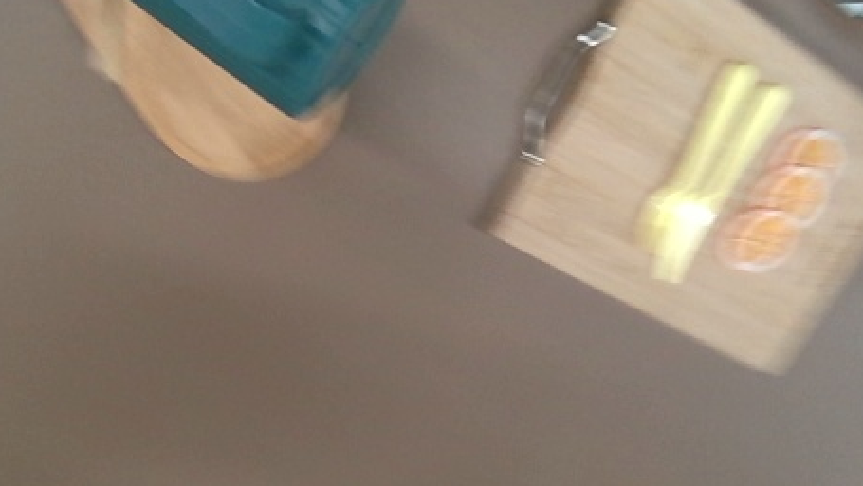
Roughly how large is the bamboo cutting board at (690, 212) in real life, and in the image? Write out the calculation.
True span ≈ 23.8 cm
Endpoints: (634, 306), (793, 43)
Span in the image = √((793 − 634)² + (306 − 43)²) = 307 px
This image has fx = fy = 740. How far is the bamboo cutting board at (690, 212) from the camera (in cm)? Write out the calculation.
Distance = focal length × true span ÷ span in the image = 740 × 23.8 ÷ 307 = 57.4 cm
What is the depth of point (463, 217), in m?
0.57
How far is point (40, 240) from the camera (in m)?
0.50
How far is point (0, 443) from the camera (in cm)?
54.7
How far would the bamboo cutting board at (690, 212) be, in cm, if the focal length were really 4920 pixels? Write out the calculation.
Distance = focal length × true span ÷ span in the image = 4920 × 23.8 ÷ 307 = 381.4 cm
